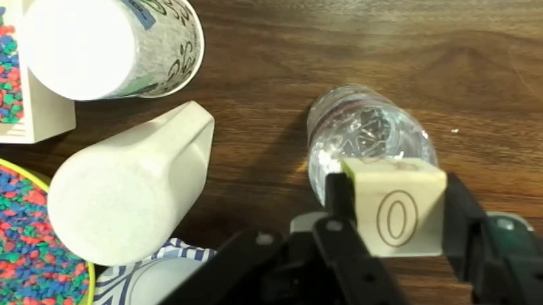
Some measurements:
1. What's the camera's distance to the white cubic block at (399, 219)? (in centimetres) Just the number.
15.8
2. Check whether the distance from the camera to the spot at (326, 2) exceeds 74 centimeters. Yes or no?
no
3. Depth-wise, the spot at (324, 138) or the spot at (402, 235): which comes first?
spot at (402, 235)
4. Can you tell me whether the spot at (511, 284) or the spot at (536, 160) is closer to the camera?
spot at (511, 284)
5. Need depth of the spot at (285, 259) from the camera. (in centimetres) Just the number.
12.0
6. Roughly how far is the white cubic block at (399, 219) from the spot at (326, 2) in the actual scene? (in centimetres) Just the number.
24.6
7. Looking at this photo, what's the depth of the spot at (251, 173)? (in centimetres) Just the number.
39.7
